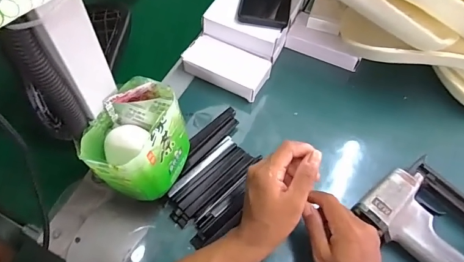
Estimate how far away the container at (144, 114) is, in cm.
38.2
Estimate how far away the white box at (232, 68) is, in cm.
54.2
